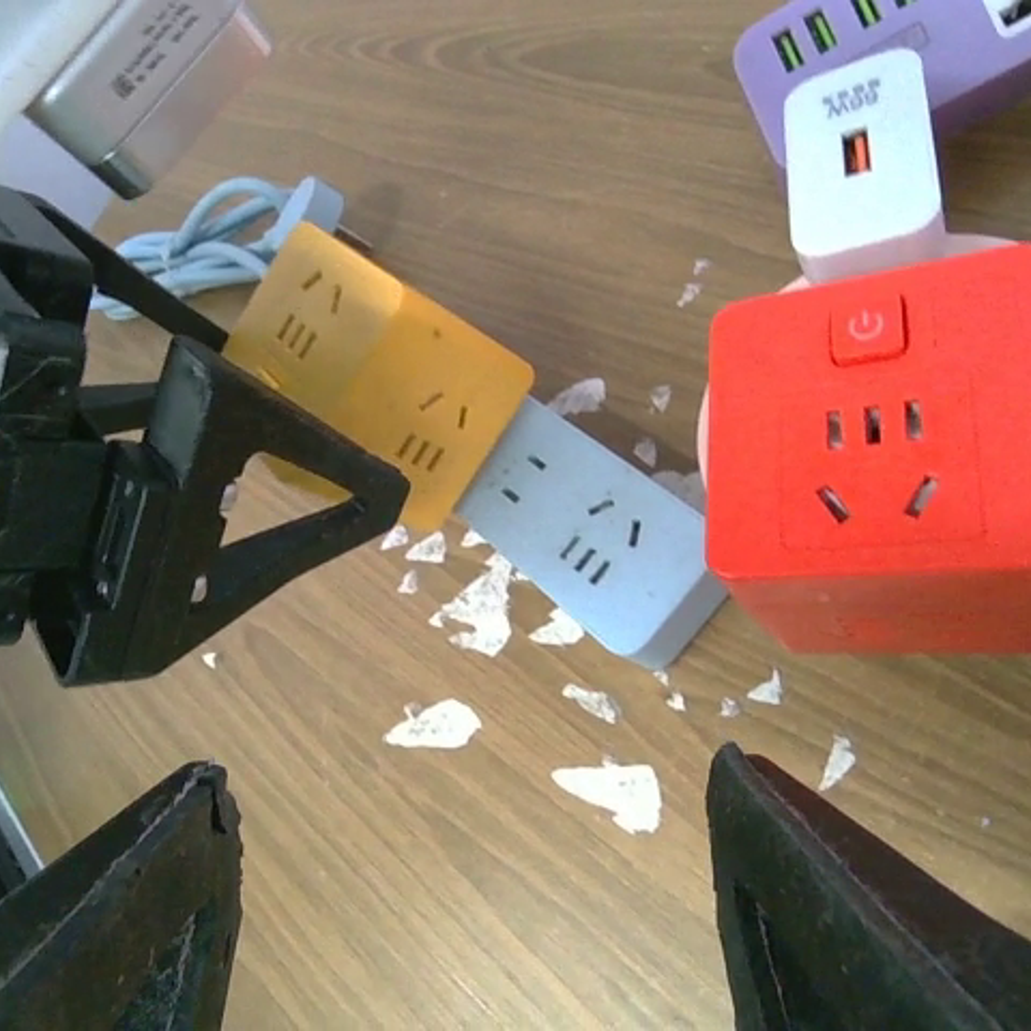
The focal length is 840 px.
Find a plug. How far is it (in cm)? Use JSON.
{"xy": [336, 334], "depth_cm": 21.7}
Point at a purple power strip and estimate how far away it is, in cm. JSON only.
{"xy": [991, 52], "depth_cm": 22.1}
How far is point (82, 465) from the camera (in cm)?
15.1
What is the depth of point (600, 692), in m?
0.249
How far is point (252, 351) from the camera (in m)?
0.235
